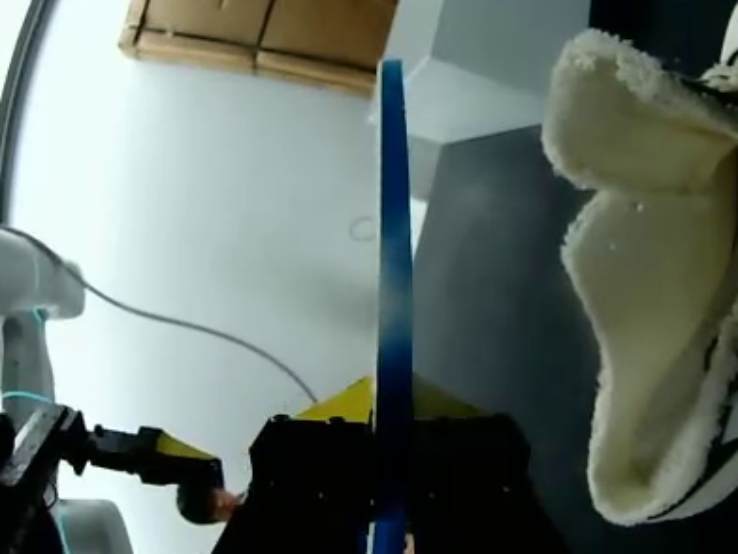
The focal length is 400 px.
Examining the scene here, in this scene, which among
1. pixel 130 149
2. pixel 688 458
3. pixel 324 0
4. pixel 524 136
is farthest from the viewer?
pixel 130 149

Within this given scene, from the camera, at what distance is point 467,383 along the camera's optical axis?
0.414 meters

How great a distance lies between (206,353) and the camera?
5.091ft

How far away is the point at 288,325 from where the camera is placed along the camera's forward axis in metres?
1.607

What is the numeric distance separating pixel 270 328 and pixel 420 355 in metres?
1.136

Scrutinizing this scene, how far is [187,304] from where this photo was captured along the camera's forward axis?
1526 millimetres

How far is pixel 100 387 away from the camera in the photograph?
1550mm

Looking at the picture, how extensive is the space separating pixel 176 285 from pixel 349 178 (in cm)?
83.2

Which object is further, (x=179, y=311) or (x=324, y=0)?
(x=179, y=311)

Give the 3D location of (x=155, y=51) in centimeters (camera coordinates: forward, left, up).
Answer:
(117.6, 83.3, 82.5)

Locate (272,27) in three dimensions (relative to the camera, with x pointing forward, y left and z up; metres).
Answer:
(1.173, 0.357, 0.867)

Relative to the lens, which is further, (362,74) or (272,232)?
(272,232)

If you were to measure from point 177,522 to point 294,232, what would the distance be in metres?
1.550

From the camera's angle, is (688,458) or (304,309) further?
(304,309)

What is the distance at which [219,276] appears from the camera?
1.516 meters

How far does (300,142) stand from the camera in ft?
4.645

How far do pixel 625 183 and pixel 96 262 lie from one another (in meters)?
1.839

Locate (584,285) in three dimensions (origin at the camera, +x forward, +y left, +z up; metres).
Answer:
(0.137, -0.083, -0.005)

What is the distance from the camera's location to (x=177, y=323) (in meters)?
1.512

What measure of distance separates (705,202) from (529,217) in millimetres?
236

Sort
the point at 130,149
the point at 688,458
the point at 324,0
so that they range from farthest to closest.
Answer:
1. the point at 130,149
2. the point at 324,0
3. the point at 688,458

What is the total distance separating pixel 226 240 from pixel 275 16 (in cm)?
86.7

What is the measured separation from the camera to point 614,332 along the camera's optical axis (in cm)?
14.1
